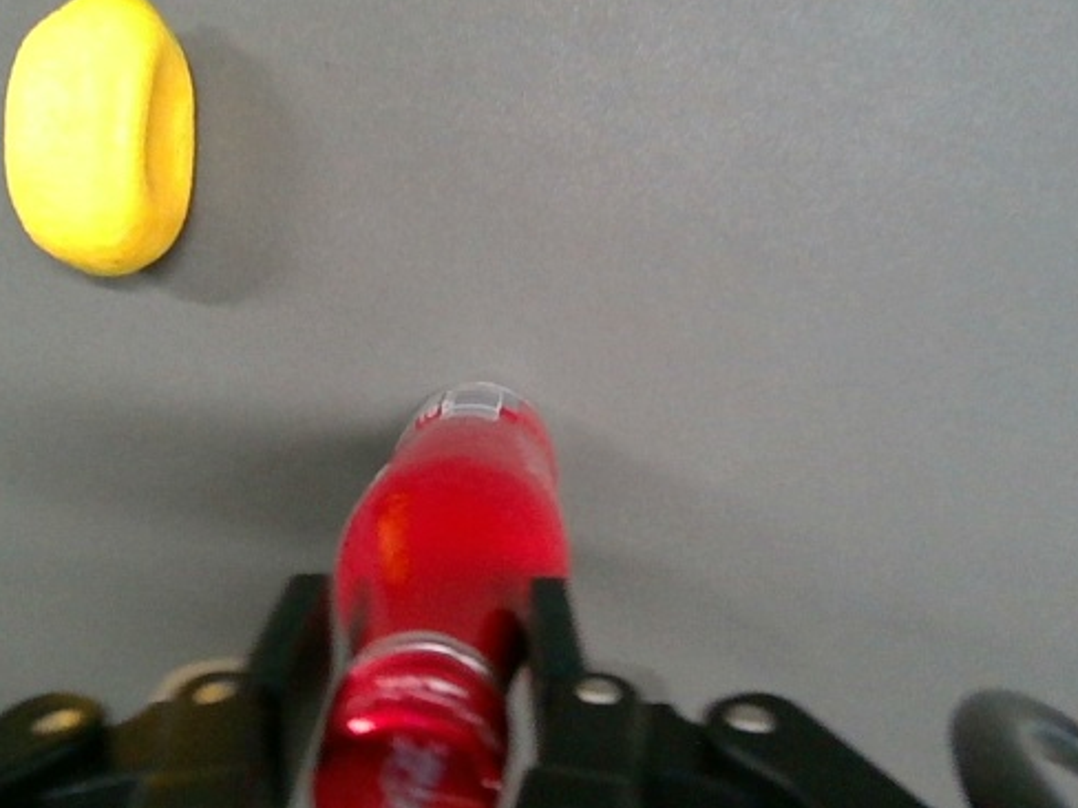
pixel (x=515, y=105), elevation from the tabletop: 0 cm
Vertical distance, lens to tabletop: 28 cm
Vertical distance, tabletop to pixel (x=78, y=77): 5 cm
